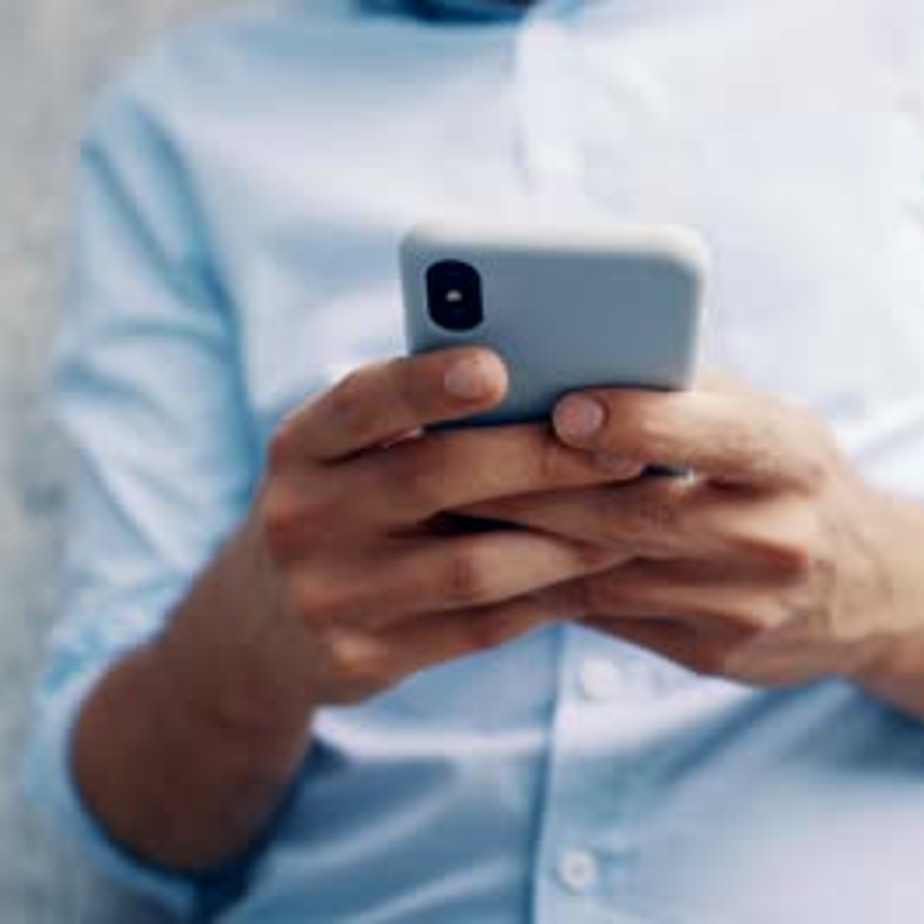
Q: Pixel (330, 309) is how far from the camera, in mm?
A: 709 mm
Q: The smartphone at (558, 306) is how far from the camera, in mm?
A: 536 mm
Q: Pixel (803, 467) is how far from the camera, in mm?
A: 589 mm
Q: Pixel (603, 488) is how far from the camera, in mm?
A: 578 mm
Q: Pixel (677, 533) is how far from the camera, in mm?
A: 582 mm
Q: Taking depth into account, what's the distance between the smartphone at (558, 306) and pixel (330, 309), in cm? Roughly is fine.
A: 19 cm
